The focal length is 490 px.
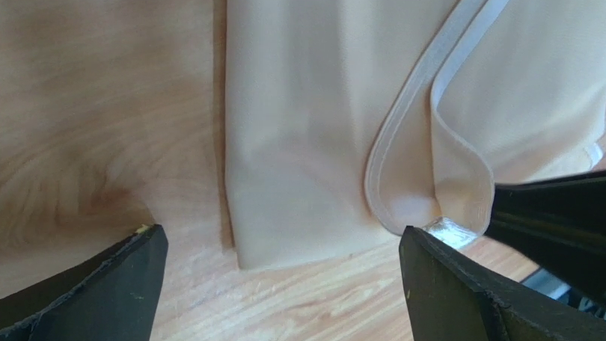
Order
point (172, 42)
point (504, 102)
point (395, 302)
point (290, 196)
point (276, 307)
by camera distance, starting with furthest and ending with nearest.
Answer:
point (395, 302), point (504, 102), point (276, 307), point (290, 196), point (172, 42)

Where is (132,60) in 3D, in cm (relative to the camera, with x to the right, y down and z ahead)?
(-4.5, -2.9, 12.7)

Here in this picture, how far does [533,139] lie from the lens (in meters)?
0.247

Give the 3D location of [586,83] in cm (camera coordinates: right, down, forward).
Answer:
(14.4, -4.4, 25.2)

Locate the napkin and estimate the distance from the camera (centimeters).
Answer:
(326, 73), 16.4 centimeters

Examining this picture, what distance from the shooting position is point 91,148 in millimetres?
129

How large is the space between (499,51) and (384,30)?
0.221 feet

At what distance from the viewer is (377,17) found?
0.168 metres

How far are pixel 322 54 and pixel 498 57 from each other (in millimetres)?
94

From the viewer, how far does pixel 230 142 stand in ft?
0.505

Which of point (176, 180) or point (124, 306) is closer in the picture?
point (124, 306)

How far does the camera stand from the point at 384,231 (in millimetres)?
211

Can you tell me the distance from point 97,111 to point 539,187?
5.46 inches

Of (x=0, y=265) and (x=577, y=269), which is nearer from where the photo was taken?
(x=0, y=265)

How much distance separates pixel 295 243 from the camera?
186mm

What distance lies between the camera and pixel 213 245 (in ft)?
0.545

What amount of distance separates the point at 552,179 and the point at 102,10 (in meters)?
0.155

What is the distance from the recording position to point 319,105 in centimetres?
16.8
